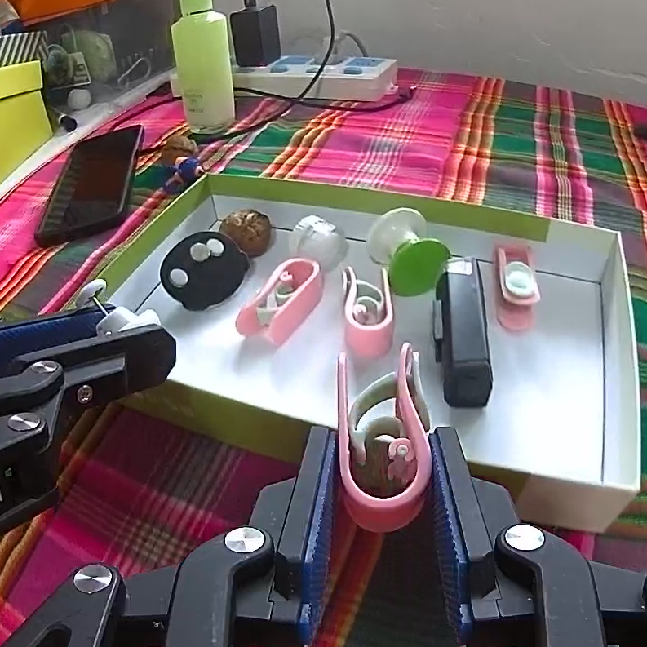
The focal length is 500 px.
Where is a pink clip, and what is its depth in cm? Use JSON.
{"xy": [391, 449], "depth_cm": 11.5}
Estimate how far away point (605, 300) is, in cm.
24.0
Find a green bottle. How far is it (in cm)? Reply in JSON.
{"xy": [201, 37], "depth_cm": 36.3}
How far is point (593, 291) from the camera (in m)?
0.25
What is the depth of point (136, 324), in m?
0.14
